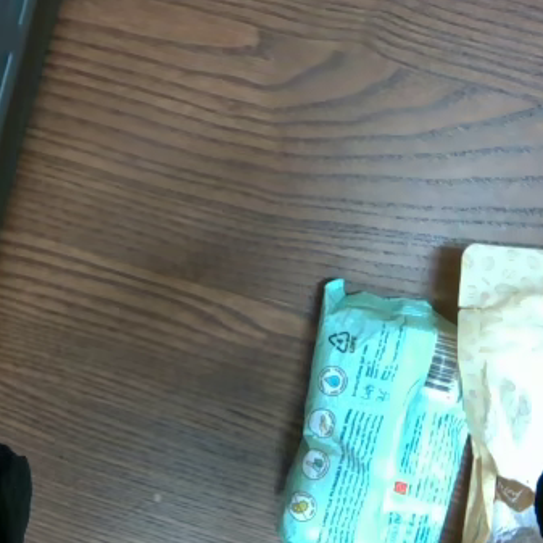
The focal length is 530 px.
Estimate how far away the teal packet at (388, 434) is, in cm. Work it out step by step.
Physical size ≈ 7.0 cm
Edge pixels: (304, 418), (461, 449)
Size in pixels = √((461 - 304)² + (449 - 418)²) = 160 px
Distance = focal length × physical size / size in pixels = 530 × 7.0 / 160 = 23.2 cm
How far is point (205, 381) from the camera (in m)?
0.256
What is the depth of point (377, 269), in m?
0.246
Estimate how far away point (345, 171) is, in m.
0.243
